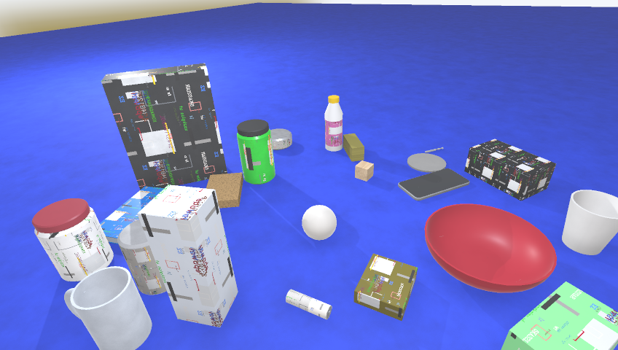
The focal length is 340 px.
Need depth of the phone near (x=433, y=184) from the camera. Tell me briefly. Answer: Estimated at 0.791 metres.
Need depth of the block near (x=353, y=147) from the camera. Tell me briefly. Answer: Estimated at 0.899 metres.
Need depth of the box near (x=227, y=188) from the camera. Tell me briefly. Answer: Estimated at 0.787 metres.
Need depth of the surface at (x=526, y=305) from the camera. Tell me briefly. Answer: Estimated at 0.512 metres.
Need depth of the surface at (x=431, y=250) from the camera. Tell me briefly. Answer: Estimated at 0.547 metres.
Need depth of the surface at (x=203, y=285) from the camera. Tell me briefly. Answer: Estimated at 0.456 metres.
What distance is the surface at (x=201, y=252) from the camera at? Tell me briefly. Answer: Roughly 0.429 metres.
Is the surface at (x=554, y=348) in front of the surface at (x=562, y=125), as seen from the camera? Answer: Yes.
